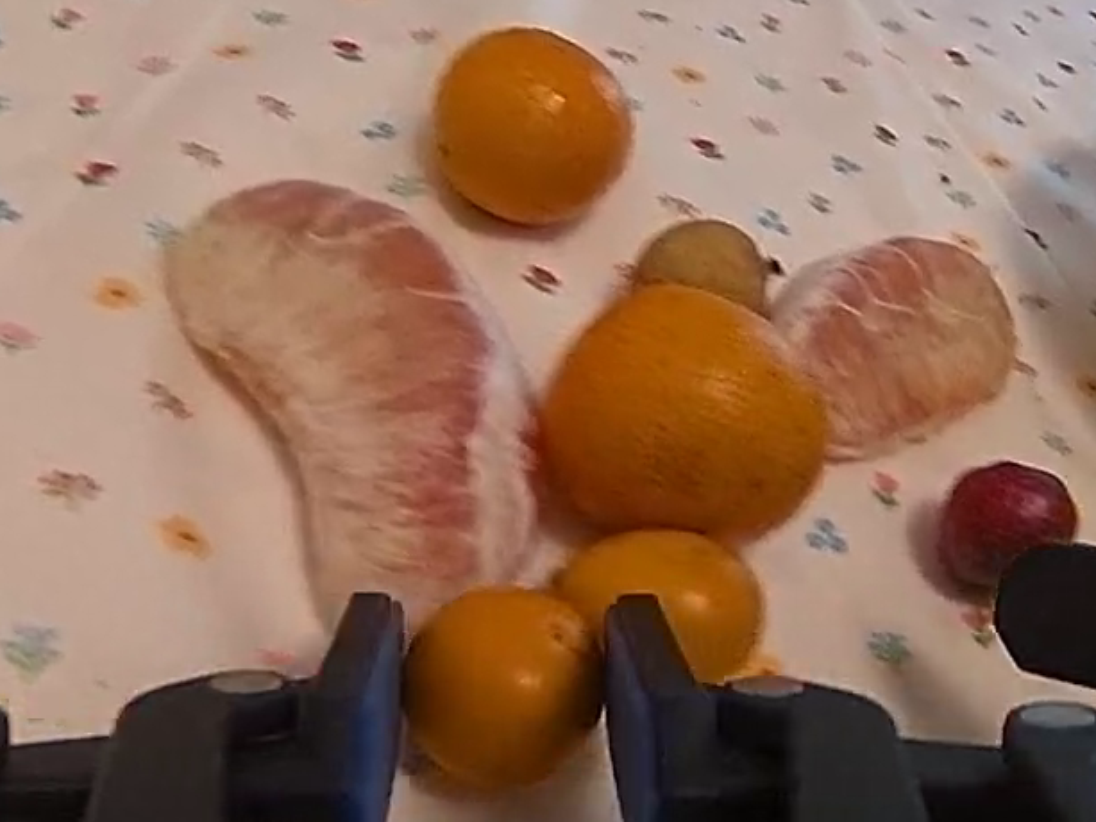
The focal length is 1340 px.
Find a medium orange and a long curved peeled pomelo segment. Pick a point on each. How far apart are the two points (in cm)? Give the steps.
Medium orange: at (530, 124), depth ≈ 24.4 cm
Long curved peeled pomelo segment: at (369, 397), depth ≈ 19.4 cm
Offset in the image plane ≈ 5.3 cm
Depth offset = 24.4 - 19.4 = 5.0 cm
Total distance = √(offset in the image plane² + depth offset²) = √(5.3² + 5.0²) = 7.3 cm
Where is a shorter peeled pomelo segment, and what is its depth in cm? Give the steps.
Position in the image: (905, 343)
Edge pixels: (860, 247), (942, 429)
Span in the image = √((942 - 860)² + (429 - 247)²) = 200 px
Real span ≈ 3.8 cm
Distance = focal length · real span / span in the image = 1340 · 3.8 / 200 = 25.5 cm
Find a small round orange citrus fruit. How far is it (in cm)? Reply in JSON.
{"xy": [503, 687], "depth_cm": 14.1}
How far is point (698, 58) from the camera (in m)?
0.334
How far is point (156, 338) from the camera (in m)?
0.209
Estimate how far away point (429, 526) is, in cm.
18.1
